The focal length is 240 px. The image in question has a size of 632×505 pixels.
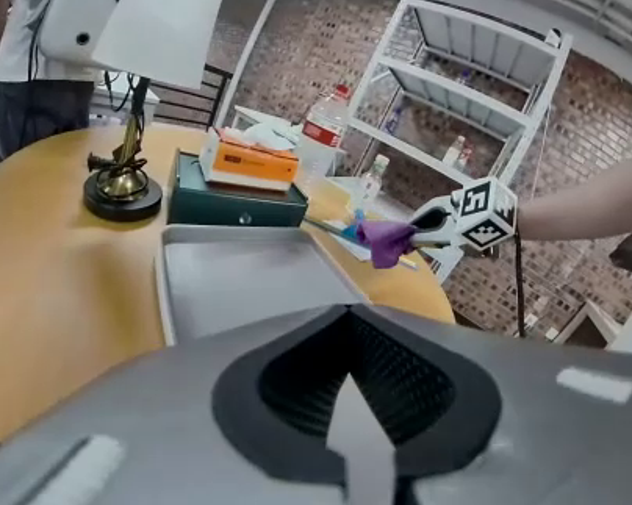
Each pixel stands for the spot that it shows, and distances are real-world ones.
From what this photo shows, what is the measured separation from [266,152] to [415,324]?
368 mm

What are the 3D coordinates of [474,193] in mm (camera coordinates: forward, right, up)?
(291, 232, 77)

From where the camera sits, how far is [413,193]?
163.6 centimetres

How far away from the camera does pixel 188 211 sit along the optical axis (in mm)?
336

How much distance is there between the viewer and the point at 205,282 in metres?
0.29

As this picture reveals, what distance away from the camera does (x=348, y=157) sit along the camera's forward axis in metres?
1.84

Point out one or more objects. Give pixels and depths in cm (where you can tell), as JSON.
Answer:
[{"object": "white wire rack", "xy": [463, 108]}, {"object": "dark green box", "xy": [241, 205], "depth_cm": 37.5}]

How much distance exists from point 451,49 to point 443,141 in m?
0.67

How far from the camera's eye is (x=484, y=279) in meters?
1.49

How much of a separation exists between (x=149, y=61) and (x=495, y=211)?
454 mm

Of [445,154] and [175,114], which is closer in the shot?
[445,154]

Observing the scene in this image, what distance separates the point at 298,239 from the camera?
0.44 metres

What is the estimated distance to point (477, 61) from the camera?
99.5 centimetres

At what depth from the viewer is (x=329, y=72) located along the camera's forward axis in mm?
1757

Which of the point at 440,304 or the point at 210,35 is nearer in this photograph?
the point at 210,35

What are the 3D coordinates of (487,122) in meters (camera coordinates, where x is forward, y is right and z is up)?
(1.082, 1.068, 0.757)

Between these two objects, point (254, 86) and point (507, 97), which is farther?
point (254, 86)

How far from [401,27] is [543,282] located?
2254 mm
